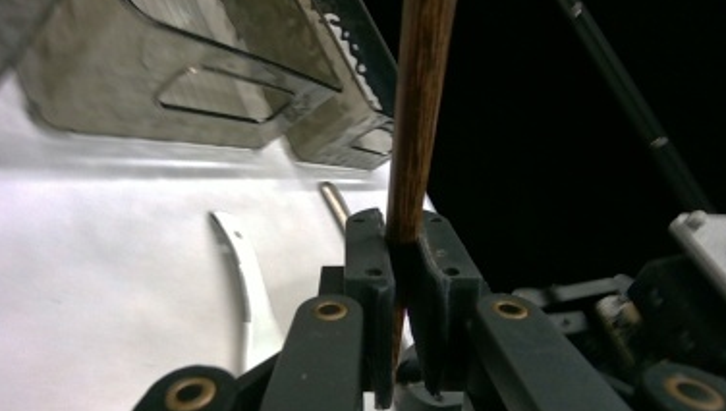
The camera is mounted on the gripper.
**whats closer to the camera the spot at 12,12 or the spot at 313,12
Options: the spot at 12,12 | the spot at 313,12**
the spot at 12,12

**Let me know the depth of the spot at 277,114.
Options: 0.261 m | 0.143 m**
0.261 m

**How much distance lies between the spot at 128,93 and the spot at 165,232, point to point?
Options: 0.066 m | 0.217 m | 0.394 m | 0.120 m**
0.066 m

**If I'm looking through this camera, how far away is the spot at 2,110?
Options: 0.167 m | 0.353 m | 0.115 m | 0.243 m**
0.167 m

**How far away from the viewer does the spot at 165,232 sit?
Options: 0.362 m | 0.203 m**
0.203 m

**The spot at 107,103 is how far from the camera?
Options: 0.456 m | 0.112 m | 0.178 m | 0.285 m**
0.178 m

